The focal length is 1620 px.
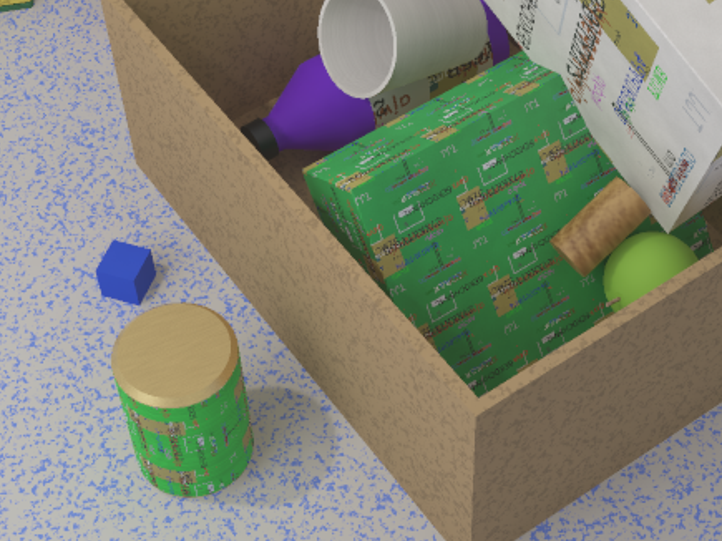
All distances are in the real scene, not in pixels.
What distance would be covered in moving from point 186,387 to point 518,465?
19.2 centimetres

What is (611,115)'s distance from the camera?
92.4 centimetres

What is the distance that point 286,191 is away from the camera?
3.048 feet

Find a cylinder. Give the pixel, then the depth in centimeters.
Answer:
(600, 226), 96.2 centimeters

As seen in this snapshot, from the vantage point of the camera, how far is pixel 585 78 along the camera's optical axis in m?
0.926

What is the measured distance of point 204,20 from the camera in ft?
3.624

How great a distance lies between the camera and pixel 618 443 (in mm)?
974

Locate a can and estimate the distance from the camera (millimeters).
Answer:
[185, 399], 918 millimeters

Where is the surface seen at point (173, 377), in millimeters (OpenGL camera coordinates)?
(-107, -61, -926)

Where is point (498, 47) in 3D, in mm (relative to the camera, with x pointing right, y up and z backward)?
(100, 161, -1166)

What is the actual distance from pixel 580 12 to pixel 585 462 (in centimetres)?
27.1

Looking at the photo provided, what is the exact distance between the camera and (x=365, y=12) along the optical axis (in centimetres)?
110.0

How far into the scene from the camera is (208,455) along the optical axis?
3.168ft

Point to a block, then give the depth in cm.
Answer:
[125, 272], 107.7 cm

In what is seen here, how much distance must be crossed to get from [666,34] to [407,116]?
9.63 inches

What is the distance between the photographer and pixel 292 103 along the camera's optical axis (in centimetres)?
112.4

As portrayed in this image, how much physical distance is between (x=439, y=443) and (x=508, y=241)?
0.464 feet
